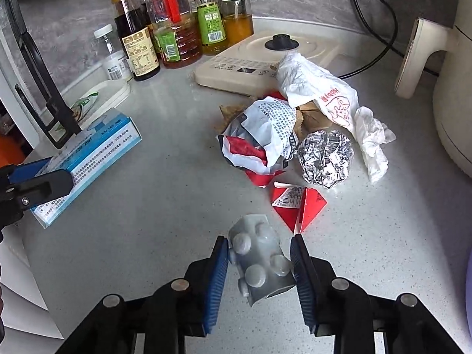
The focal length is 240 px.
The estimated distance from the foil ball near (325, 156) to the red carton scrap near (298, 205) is 46 mm.
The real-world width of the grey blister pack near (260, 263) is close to 25 mm.
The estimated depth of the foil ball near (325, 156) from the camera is 181 mm.
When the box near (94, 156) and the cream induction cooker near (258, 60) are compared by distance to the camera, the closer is the box.
